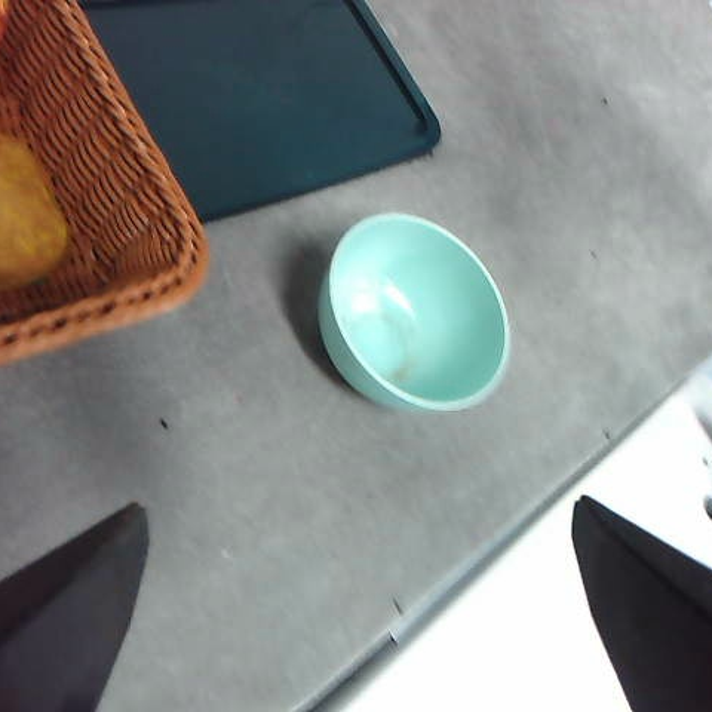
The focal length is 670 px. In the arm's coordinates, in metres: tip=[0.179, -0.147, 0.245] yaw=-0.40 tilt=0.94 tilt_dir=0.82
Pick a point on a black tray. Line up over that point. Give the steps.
Black tray: at (255, 89)
Where the gripper would land: (150, 643)
Offset right in the image ≈ 0.015 m
Offset up in the image ≈ 0.342 m
Image right, in the arm's axes = (cos(yaw), sin(yaw)) = (cos(-0.40), sin(-0.40)) = (0.921, -0.389)
Image up, in the arm's axes = (-sin(yaw), cos(yaw)) = (0.389, 0.921)
Move = offset right × image right + offset up × image up = 0.015 × (0.921, -0.389) + 0.342 × (0.389, 0.921) = (0.147, 0.309) m
Target = tip + move = (0.179, -0.147) + (0.147, 0.309) = (0.326, 0.162) m
Length of the move = √(0.147² + 0.309²) = 0.342 m
Lined up before moving (within 0.02 m)? 0.342 ≥ 0.02, so no
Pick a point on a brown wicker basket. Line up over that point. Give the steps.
Brown wicker basket: at (101, 165)
Where the gripper would land: (150, 643)
Offset right in the image ≈ -0.064 m
Offset up in the image ≈ 0.212 m
Image right, in the arm's axes = (cos(yaw), sin(yaw)) = (cos(-0.40), sin(-0.40)) = (0.921, -0.389)
Image up, in the arm's axes = (-sin(yaw), cos(yaw)) = (0.389, 0.921)
Move = offset right × image right + offset up × image up = -0.064 × (0.921, -0.389) + 0.212 × (0.389, 0.921) = (0.024, 0.220) m
Target = tip + move = (0.179, -0.147) + (0.024, 0.220) = (0.203, 0.073) m
Length of the move = √(0.024² + 0.220²) = 0.221 m
Lined up before moving (within 0.02 m)? 0.221 ≥ 0.02, so no
